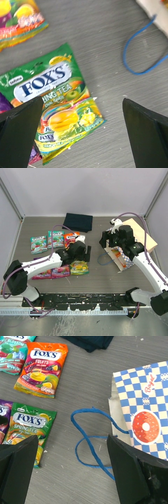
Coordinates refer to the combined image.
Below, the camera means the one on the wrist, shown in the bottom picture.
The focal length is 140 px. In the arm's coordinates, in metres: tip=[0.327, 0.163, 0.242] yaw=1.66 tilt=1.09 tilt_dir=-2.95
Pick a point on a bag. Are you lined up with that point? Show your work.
Bag: at (160, 413)
Spot straight below the gripper: (89, 445)
Gap right in the picture ≈ 0.120 m
Gap up in the picture ≈ 0.041 m
Picture right, in the arm's axes = (cos(yaw), sin(yaw)) = (cos(1.66), sin(1.66)) = (-0.089, 0.996)
Picture up, in the arm's axes = (-sin(yaw), cos(yaw)) = (-0.996, -0.089)
Move = gap right × picture right + gap up × picture up = 0.120 × (-0.089, 0.996) + 0.041 × (-0.996, -0.089) = (-0.052, 0.116) m
Target = tip + move = (0.327, 0.163) + (-0.052, 0.116) = (0.275, 0.279) m
Distance to move = √((-0.052)² + 0.116²) = 0.127 m
Lined up (within 0.02 m)? 0.127 ≥ 0.02, so no
